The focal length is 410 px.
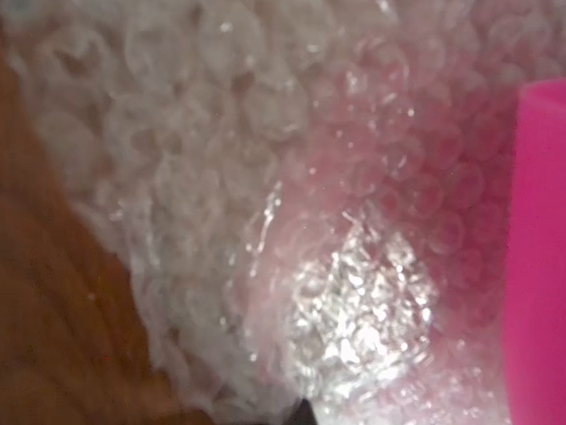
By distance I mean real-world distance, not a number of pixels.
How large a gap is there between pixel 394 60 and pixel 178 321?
0.193ft

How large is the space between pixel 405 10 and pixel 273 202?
0.127 ft

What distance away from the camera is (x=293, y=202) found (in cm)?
7.8

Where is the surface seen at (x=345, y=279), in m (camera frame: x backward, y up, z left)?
(-0.087, -0.013, -0.013)

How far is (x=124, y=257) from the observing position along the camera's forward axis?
7.1 cm

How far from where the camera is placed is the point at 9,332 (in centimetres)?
7.0

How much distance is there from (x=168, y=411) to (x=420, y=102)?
74 millimetres

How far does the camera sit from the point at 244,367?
88 mm

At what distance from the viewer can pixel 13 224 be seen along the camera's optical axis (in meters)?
0.064

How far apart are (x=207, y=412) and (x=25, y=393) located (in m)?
0.033

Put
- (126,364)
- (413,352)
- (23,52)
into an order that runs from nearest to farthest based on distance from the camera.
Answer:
(23,52) → (126,364) → (413,352)

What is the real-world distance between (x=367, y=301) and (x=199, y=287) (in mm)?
36

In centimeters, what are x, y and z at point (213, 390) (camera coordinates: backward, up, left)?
(-8.8, -3.3, 1.4)

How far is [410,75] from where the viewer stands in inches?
2.84

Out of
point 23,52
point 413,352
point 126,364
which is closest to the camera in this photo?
point 23,52

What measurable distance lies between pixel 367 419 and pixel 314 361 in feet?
0.077

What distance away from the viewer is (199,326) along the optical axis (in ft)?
0.267

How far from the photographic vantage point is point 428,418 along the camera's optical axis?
110 millimetres

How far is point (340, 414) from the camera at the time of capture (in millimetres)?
99

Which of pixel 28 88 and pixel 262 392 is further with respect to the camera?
pixel 262 392

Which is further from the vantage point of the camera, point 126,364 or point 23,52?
point 126,364

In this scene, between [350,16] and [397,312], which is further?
[397,312]

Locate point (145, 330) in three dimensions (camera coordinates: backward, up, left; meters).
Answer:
(-0.078, -0.020, 0.025)
